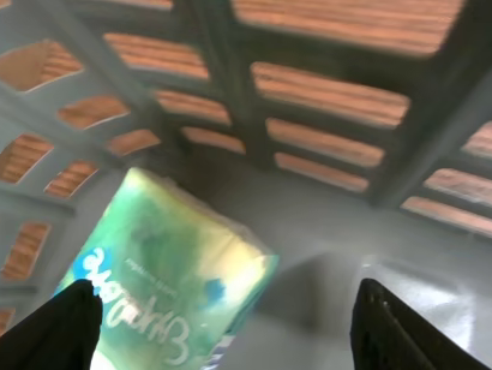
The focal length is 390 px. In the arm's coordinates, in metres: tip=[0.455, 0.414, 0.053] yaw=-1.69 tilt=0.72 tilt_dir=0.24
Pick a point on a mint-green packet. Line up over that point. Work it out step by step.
Mint-green packet: at (177, 266)
Where the gripper would land: (219, 296)
Gap right in the image ≈ -0.012 m
Gap up in the image ≈ 0.009 m
Image right, in the arm's axes = (cos(yaw), sin(yaw)) = (cos(-1.69), sin(-1.69)) = (-0.119, -0.993)
Image up, in the arm's axes = (-sin(yaw), cos(yaw)) = (0.993, -0.119)
Move = gap right · image right + gap up · image up = -0.012 · (-0.119, -0.993) + 0.009 · (0.993, -0.119) = (0.010, 0.011) m
Goal = tip + move = (0.455, 0.414) + (0.010, 0.011) = (0.465, 0.425) m
Distance to move = √(0.010² + 0.011²) = 0.015 m
Already lined up (within 0.02 m)? 0.015 < 0.02, so yes
